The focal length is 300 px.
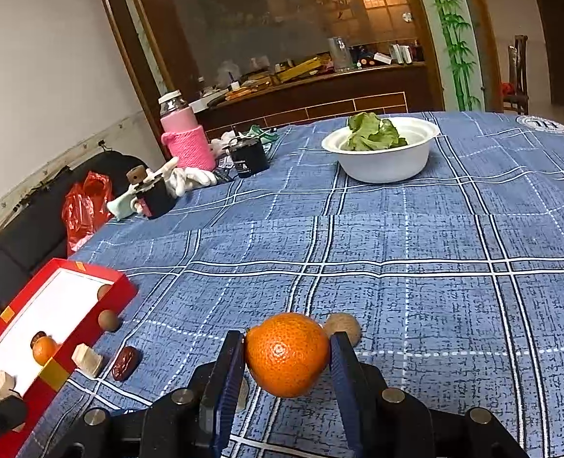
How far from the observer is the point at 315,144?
20.27 inches

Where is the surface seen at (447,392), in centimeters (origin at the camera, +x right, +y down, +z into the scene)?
(8.8, 8.4, 12.4)

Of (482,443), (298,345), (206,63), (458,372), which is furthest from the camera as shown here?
(206,63)

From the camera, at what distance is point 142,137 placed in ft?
5.730

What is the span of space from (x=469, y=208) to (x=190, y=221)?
0.349m

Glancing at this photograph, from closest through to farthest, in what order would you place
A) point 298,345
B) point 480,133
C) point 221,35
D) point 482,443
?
1. point 482,443
2. point 298,345
3. point 480,133
4. point 221,35

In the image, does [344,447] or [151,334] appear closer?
[344,447]

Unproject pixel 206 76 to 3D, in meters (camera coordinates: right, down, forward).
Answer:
(-0.415, -0.854, 1.477)

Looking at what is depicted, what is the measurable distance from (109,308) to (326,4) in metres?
1.364

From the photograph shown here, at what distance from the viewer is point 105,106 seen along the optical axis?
1.496 metres

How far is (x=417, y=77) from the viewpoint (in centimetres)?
93.4

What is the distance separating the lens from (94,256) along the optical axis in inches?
16.81

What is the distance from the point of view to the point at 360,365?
0.088 m

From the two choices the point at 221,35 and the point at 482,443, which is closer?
the point at 482,443

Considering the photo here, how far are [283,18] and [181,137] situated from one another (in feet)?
3.373

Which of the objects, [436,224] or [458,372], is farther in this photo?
[436,224]

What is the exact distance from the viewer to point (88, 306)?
0.980 feet

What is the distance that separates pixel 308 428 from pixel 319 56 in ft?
4.451

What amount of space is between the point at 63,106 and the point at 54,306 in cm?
152.1

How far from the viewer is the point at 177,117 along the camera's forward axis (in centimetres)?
52.7

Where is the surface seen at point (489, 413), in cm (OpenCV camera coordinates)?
(5.8, 4.9, 5.6)

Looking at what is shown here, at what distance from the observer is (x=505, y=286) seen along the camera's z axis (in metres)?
0.166

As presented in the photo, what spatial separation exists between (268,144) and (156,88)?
54.09 inches
